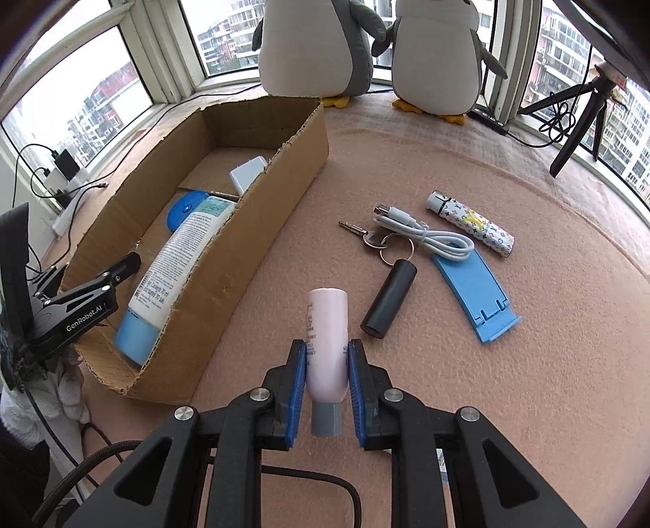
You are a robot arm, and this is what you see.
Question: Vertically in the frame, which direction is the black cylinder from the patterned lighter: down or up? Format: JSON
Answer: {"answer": "down"}

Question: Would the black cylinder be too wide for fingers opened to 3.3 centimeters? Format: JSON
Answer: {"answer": false}

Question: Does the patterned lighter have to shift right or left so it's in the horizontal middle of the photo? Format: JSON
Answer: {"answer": "left"}

